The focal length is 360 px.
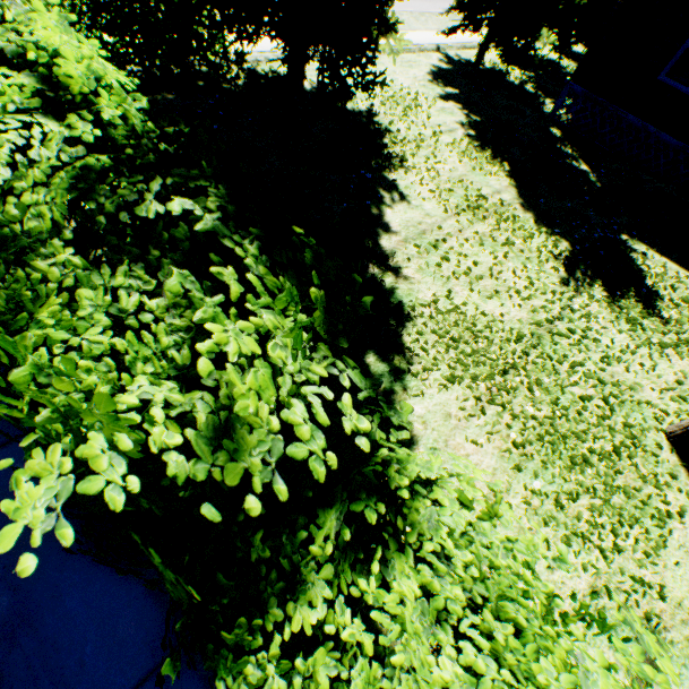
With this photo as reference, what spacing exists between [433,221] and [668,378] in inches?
184

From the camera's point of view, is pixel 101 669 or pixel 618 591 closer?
pixel 101 669

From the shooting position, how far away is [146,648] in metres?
2.65

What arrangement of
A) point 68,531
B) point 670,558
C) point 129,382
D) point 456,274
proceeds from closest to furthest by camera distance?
point 68,531, point 129,382, point 670,558, point 456,274

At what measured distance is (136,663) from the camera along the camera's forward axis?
8.51 ft

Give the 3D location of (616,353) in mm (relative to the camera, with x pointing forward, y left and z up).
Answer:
(5819, -4409, -144)

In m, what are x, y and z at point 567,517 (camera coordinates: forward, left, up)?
(3.99, -2.47, -1.92)

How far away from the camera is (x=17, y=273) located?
155 cm

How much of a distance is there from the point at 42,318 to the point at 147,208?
2.18 feet

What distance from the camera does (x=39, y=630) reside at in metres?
2.58

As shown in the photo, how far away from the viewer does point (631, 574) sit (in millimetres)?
3828

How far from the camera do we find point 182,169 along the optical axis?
205 cm

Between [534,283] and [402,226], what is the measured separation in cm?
252

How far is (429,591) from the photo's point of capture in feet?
7.76

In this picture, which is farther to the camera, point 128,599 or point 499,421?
point 499,421

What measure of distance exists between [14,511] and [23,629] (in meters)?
2.39

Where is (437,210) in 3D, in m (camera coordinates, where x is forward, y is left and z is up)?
(7.07, -1.83, 2.62)

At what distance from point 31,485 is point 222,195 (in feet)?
5.01

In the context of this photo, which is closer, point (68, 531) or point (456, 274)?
point (68, 531)

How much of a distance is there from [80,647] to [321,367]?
2.89m

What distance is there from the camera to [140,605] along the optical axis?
2.77 m

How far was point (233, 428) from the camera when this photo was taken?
1370 millimetres

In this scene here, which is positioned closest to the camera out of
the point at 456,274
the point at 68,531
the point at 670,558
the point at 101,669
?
the point at 68,531
